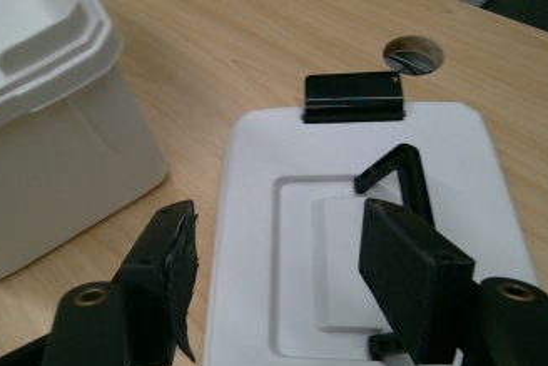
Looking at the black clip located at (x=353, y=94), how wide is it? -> About 3.3 centimeters.
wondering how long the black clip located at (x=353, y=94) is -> About 6.3 centimeters.
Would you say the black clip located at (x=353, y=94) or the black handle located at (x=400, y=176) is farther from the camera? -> The black clip.
